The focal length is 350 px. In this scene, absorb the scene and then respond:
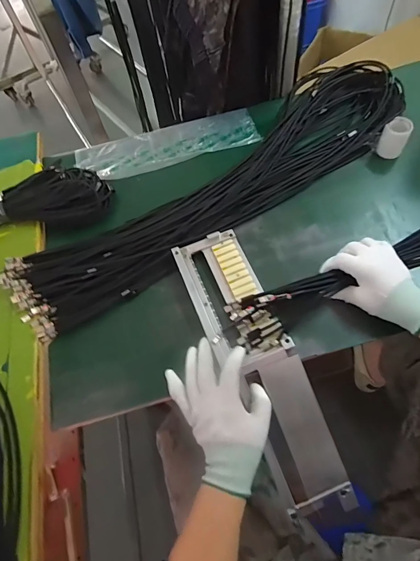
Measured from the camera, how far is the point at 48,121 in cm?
193.9

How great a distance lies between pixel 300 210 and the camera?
0.568m

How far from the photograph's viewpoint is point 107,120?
1.616m

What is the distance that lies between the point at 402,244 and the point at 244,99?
0.411 metres

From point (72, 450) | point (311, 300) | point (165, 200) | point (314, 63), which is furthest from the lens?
point (314, 63)

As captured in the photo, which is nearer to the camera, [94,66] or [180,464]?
[180,464]

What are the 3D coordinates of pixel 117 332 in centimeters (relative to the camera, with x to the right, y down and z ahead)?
(-13.4, 7.5, 50.4)

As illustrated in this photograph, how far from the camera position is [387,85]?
605 millimetres

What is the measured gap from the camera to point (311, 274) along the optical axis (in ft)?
1.670

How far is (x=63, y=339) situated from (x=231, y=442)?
0.269 metres

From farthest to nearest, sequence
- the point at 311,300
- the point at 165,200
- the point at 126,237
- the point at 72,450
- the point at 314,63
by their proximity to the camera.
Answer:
1. the point at 314,63
2. the point at 72,450
3. the point at 165,200
4. the point at 126,237
5. the point at 311,300

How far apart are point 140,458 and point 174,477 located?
0.573m

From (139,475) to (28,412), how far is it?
2.435 feet

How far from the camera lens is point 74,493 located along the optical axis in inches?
27.96

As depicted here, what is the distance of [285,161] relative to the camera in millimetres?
593

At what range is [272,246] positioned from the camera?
21.21 inches

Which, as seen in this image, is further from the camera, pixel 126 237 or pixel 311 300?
pixel 126 237

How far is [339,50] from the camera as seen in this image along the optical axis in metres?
1.442

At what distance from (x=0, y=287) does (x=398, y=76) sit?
29.24 inches

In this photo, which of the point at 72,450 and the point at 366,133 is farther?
the point at 72,450

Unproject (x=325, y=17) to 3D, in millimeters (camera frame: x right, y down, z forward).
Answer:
(626, -1427, 1895)

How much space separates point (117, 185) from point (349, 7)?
6.255ft

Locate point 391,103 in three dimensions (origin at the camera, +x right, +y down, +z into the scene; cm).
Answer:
(31.3, -30.4, 60.2)
